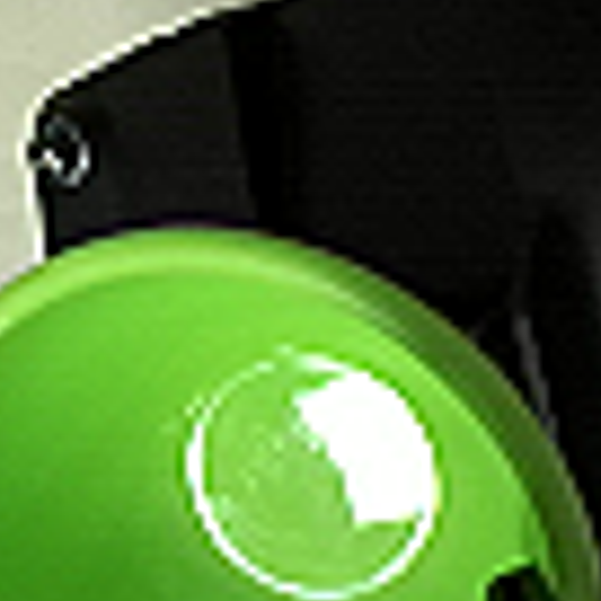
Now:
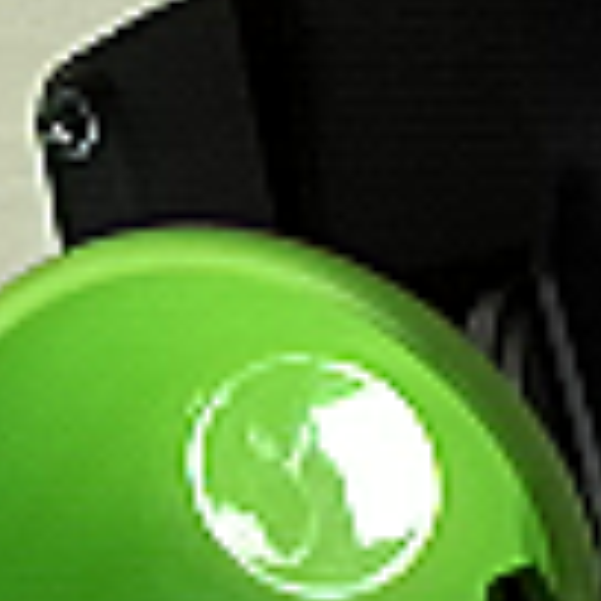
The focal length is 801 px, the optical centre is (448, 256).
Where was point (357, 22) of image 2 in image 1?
[347, 58]
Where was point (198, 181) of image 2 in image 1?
[187, 209]
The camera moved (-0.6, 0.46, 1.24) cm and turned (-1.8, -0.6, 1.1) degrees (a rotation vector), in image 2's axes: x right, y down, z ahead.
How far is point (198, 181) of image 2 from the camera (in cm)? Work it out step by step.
Match in image 1: (187, 209)
Lens distortion: small
Corrected for the turn = (187, 209) rotated by (1.8, 0.6, -1.1) degrees = (195, 189)
Parallax in y = 189 - 181 = 8 px, too small to triangulate
Depth: about 56.8 cm
